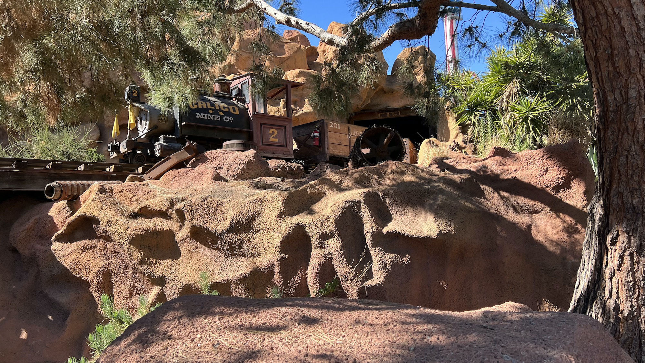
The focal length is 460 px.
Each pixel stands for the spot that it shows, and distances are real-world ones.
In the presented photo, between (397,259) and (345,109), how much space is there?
2549 millimetres

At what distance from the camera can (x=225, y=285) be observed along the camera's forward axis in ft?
12.8

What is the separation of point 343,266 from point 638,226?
6.39 ft

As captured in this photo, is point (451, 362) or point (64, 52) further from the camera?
point (64, 52)

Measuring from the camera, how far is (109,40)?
4.28 meters

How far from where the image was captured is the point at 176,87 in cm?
478

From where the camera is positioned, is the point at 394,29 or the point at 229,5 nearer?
the point at 394,29

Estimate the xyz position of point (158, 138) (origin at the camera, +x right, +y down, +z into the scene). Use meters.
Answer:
(-3.02, -0.79, 8.52)

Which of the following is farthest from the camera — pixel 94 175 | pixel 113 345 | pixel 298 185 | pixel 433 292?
pixel 94 175

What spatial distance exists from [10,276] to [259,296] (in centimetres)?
348

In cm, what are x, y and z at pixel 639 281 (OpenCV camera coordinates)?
(179, 56, 261)

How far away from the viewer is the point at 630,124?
260cm

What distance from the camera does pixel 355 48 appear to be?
4.79 metres

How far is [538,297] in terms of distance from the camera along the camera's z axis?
369cm

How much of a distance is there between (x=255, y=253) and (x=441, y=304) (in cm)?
156

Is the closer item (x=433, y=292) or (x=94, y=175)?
(x=433, y=292)

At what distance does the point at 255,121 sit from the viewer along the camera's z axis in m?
9.21

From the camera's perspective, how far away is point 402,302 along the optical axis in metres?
3.51

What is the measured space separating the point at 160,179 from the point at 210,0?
6.68ft

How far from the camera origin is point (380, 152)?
10242mm

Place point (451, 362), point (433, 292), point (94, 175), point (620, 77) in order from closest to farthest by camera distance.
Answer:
point (451, 362), point (620, 77), point (433, 292), point (94, 175)

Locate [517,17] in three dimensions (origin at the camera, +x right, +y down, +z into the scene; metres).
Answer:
(1.81, -1.52, 4.29)

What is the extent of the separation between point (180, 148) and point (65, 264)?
9.94 ft
